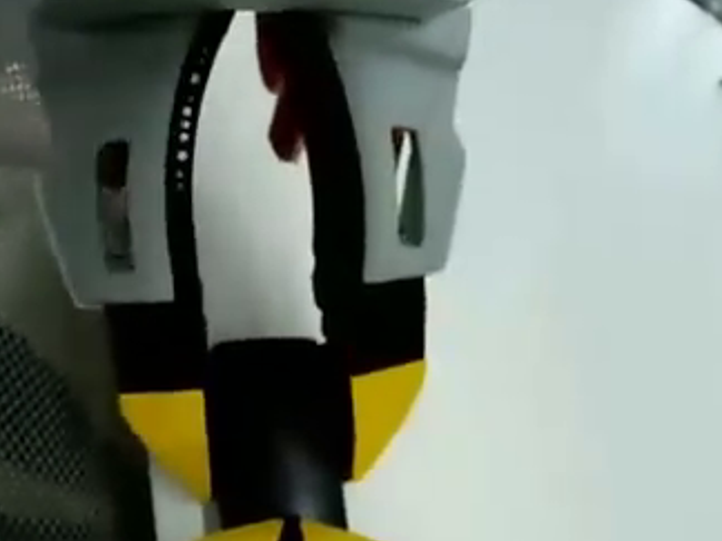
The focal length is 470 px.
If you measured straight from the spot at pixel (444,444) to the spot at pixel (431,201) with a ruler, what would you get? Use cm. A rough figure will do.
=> The distance of the spot at pixel (444,444) from the spot at pixel (431,201) is about 10 centimetres.
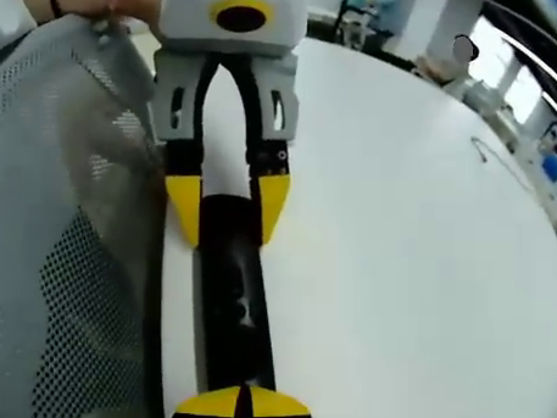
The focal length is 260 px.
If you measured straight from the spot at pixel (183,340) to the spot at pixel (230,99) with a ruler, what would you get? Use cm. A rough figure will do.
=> The distance of the spot at pixel (183,340) from the spot at pixel (230,99) is about 27 centimetres.
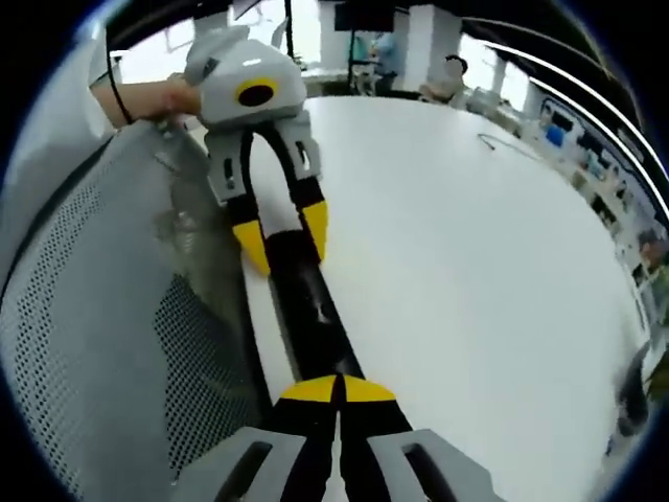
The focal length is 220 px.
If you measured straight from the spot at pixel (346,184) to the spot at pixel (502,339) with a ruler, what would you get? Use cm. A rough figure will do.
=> The distance of the spot at pixel (346,184) from the spot at pixel (502,339) is about 24 centimetres.
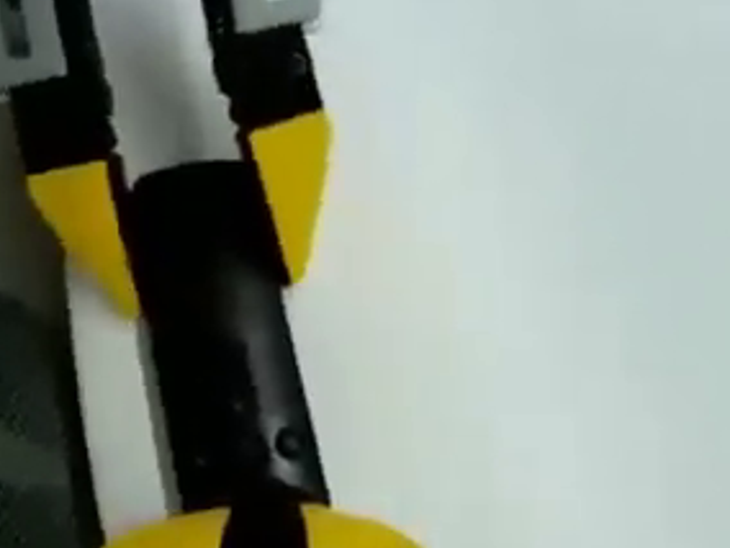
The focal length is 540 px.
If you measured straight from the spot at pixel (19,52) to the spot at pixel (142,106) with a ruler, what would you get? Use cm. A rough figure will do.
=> The distance of the spot at pixel (19,52) from the spot at pixel (142,106) is about 8 centimetres.
